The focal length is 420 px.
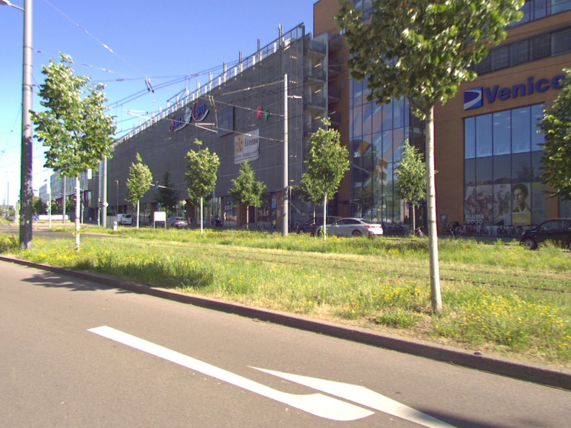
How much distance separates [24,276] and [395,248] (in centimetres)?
1394

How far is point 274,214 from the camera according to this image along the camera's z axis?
179ft

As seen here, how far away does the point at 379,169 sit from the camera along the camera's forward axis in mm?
41693

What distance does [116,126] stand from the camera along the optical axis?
13.4 metres

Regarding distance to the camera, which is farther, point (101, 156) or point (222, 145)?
point (222, 145)

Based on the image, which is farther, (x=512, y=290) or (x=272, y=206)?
(x=272, y=206)

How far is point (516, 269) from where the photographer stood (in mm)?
12448

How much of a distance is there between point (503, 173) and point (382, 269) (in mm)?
27835

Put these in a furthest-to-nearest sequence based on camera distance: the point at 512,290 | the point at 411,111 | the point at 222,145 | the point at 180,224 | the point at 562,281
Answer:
the point at 222,145
the point at 180,224
the point at 562,281
the point at 512,290
the point at 411,111

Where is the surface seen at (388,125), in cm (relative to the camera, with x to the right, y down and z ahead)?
(1052, -880, 4296)

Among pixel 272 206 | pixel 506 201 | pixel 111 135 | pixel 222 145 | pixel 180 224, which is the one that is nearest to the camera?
pixel 111 135

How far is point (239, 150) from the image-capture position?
60.4 m

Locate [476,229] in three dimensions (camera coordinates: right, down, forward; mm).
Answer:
(15896, 1255, 35304)

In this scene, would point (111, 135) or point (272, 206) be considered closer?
point (111, 135)

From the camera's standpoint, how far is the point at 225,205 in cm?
6554

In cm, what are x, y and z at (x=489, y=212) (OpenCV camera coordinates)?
(1765, -14, 3659)

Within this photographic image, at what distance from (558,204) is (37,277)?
34.9 metres

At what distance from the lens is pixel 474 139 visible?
123ft

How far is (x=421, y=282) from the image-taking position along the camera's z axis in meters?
9.59

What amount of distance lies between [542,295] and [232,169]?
56900 millimetres

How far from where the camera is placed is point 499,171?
3598cm

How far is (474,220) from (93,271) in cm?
3490

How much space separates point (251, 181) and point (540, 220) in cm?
2626
